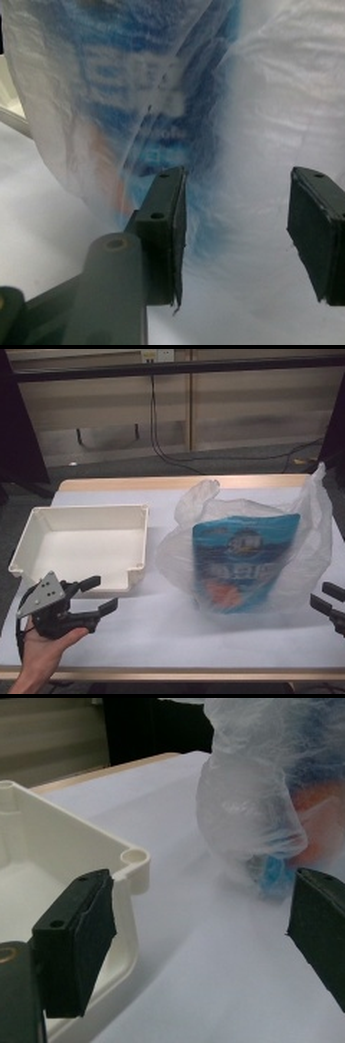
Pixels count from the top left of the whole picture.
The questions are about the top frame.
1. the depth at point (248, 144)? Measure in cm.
Around 14.2 centimetres.
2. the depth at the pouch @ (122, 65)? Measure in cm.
Around 18.0 centimetres.
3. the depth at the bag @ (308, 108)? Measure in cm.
Around 12.1 centimetres.
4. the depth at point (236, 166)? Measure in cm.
Around 15.1 centimetres.
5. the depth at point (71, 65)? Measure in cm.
Around 20.9 centimetres.
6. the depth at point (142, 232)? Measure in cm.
Around 7.5 centimetres.
